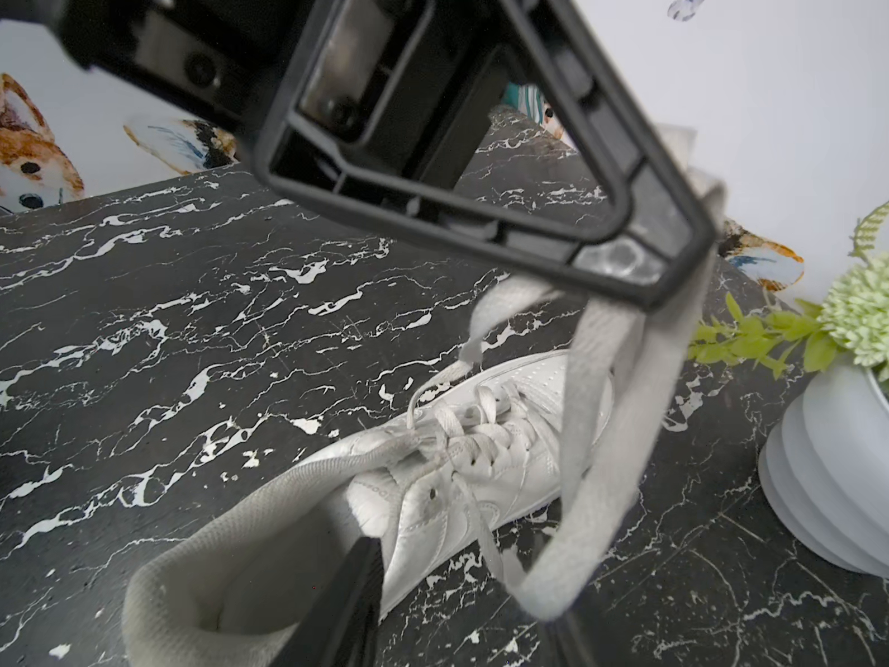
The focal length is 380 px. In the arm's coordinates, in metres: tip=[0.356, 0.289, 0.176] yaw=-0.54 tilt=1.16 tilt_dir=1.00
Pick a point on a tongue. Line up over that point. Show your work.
Tongue: pixel (373, 500)
Going straight down, the gripper lands at: (441, 624)
Gap right in the image ≈ -0.035 m
Gap up in the image ≈ 0.036 m
Image right, in the arm's axes = (cos(yaw), sin(yaw)) = (cos(-0.54), sin(-0.54)) = (0.858, -0.514)
Image up, in the arm's axes = (-sin(yaw), cos(yaw)) = (0.514, 0.858)
Move = gap right · image right + gap up · image up = -0.035 · (0.858, -0.514) + 0.036 · (0.514, 0.858) = (-0.012, 0.049) m
Goal = tip + move = (0.356, 0.289) + (-0.012, 0.049) = (0.344, 0.338) m
Length of the move = √((-0.012)² + 0.049²) = 0.050 m
Lined up to begin with (within 0.02 m)? 0.050 ≥ 0.02, so no
